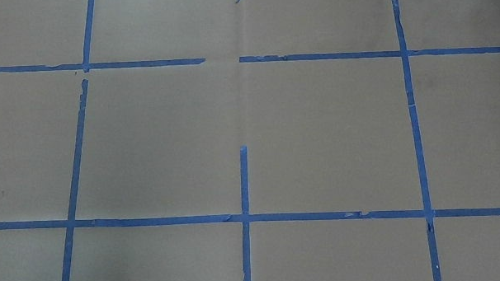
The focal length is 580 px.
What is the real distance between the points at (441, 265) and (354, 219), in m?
0.122
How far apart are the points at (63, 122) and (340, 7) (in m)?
0.461
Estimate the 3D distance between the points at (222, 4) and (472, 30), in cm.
38.7
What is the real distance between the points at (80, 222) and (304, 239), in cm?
30.8
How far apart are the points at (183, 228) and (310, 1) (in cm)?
40.1
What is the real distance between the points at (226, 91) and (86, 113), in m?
0.212
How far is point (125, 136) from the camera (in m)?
0.841
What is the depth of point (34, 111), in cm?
86.8
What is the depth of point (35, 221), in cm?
80.0
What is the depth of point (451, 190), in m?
0.784
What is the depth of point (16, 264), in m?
0.774
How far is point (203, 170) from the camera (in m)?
0.814
